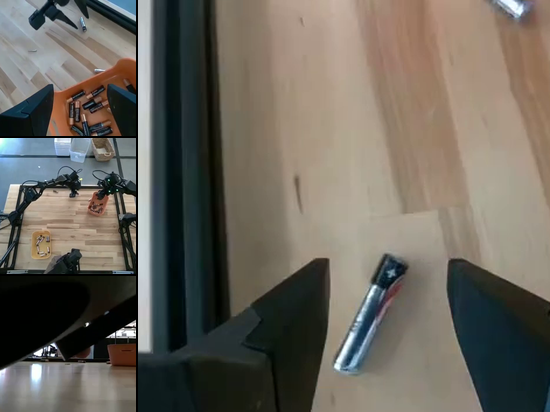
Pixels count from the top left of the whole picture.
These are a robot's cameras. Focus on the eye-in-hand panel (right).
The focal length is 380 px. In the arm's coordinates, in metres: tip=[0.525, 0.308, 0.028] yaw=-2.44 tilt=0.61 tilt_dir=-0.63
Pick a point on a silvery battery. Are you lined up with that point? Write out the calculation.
Silvery battery: pixel (369, 316)
Spot straight below the gripper: (400, 283)
Gap right in the image: about -0.011 m
Gap up in the image: about -0.012 m
Image right, in the arm's axes = (cos(yaw), sin(yaw)) = (cos(-2.44), sin(-2.44)) = (-0.764, -0.645)
Image up, in the arm's axes = (-sin(yaw), cos(yaw)) = (0.645, -0.764)
Move = gap right * image right + gap up * image up = -0.011 * (-0.764, -0.645) + (-0.012) * (0.645, -0.764) = (0.001, 0.016) m
New position = tip + move = (0.525, 0.308) + (0.001, 0.016) = (0.526, 0.324) m
Distance to move = sqrt(0.001^2 + 0.016^2) = 0.016 m
Lined up (within 0.02 m)? 0.016 < 0.02, so yes
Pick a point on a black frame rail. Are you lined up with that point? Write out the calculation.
Black frame rail: pixel (181, 174)
Spot straight below the gripper: (400, 283)
Gap right in the image: about -0.083 m
Gap up in the image: about 0.041 m
Image right, in the arm's axes = (cos(yaw), sin(yaw)) = (cos(-2.44), sin(-2.44)) = (-0.764, -0.645)
Image up, in the arm's axes = (-sin(yaw), cos(yaw)) = (0.645, -0.764)
Move = gap right * image right + gap up * image up = -0.083 * (-0.764, -0.645) + 0.041 * (0.645, -0.764) = (0.090, 0.022) m
New position = tip + move = (0.525, 0.308) + (0.090, 0.022) = (0.615, 0.330) m
Distance to move = sqrt(0.090^2 + 0.022^2) = 0.093 m
Lined up (within 0.02 m)? 0.093 >= 0.02, so no
